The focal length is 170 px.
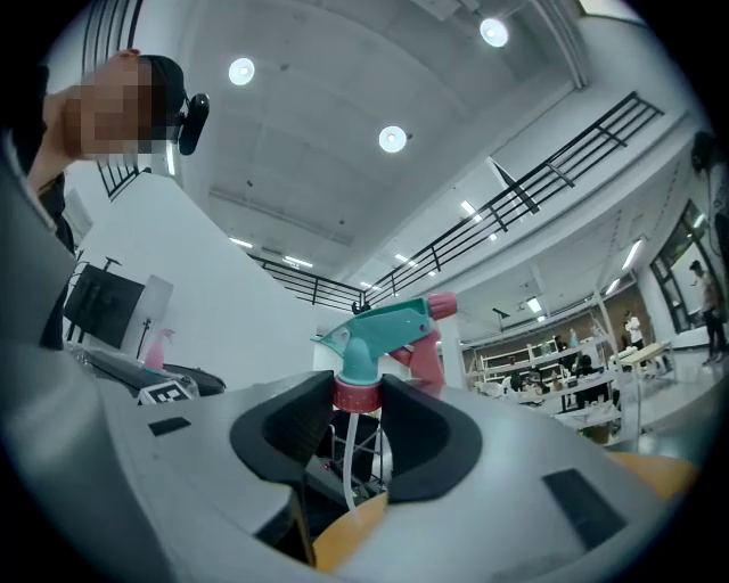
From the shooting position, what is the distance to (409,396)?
0.242ft

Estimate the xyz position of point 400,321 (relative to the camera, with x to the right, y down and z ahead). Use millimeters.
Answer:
(24, 20, 105)

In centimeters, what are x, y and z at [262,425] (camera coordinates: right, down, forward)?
(-3.6, 4.9, 4.8)

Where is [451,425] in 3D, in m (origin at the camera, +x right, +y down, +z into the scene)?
(0.034, 0.051, 0.051)

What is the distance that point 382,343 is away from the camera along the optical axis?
0.104 meters

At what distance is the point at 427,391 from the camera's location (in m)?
0.075

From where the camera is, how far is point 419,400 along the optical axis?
2.70 inches

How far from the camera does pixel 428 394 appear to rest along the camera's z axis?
0.071 meters

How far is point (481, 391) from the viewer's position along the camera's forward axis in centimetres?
186.2

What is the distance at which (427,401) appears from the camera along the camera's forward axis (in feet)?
0.218

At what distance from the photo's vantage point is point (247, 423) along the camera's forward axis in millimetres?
47

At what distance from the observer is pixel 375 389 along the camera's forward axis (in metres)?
0.094
